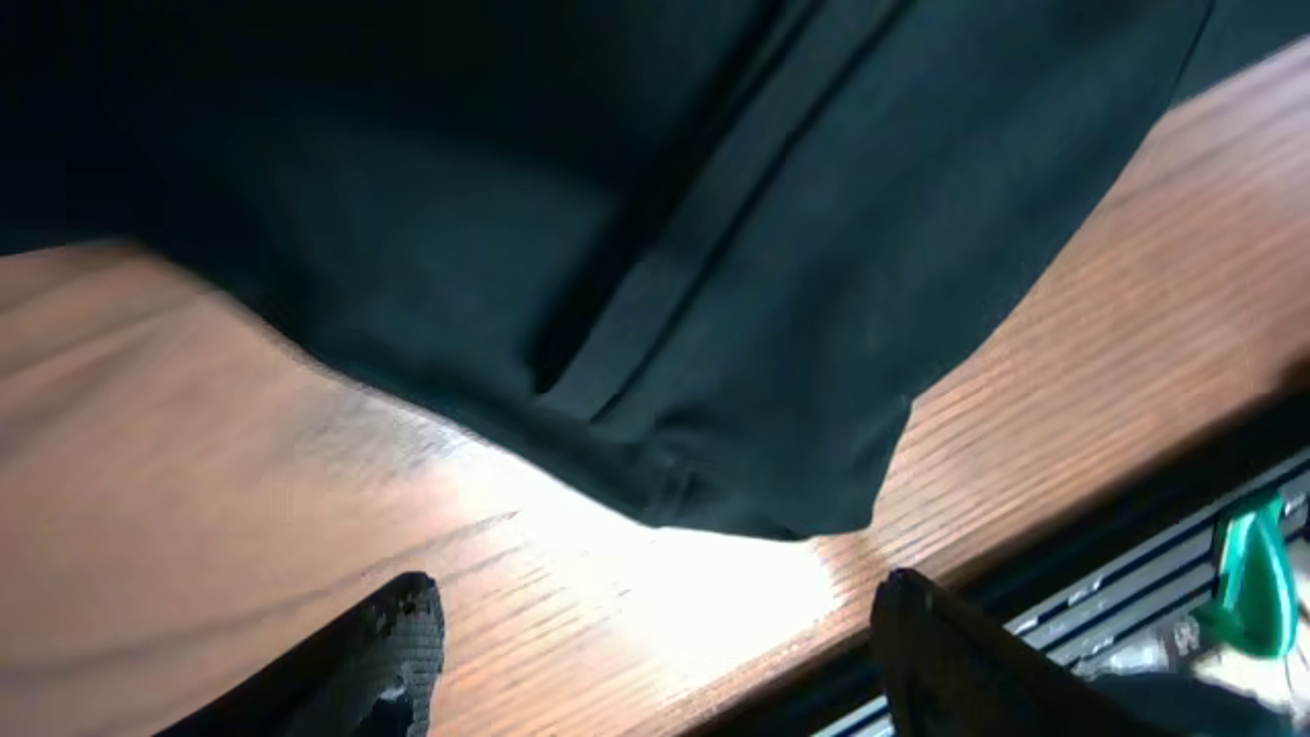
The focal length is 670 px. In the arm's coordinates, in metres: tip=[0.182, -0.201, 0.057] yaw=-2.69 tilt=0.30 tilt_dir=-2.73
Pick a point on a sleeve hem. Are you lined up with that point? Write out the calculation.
Sleeve hem: at (676, 389)
Going straight down, the gripper lands at: (567, 387)
Error right in the picture ≈ 0.027 m
Error up in the picture ≈ -0.004 m
Picture right, in the arm's axes = (cos(yaw), sin(yaw)) = (cos(-2.69), sin(-2.69)) = (-0.900, -0.436)
Picture up, in the arm's axes = (-sin(yaw), cos(yaw)) = (0.436, -0.900)
Move = error right × picture right + error up × picture up = 0.027 × (-0.900, -0.436) + (-0.004) × (0.436, -0.900) = (-0.026, -0.008) m
Target = tip + move = (0.182, -0.201) + (-0.026, -0.008) = (0.156, -0.209) m
Length of the move = √((-0.026)² + (-0.008)²) = 0.027 m
Lined up (within 0.02 m)? 0.027 ≥ 0.02, so no
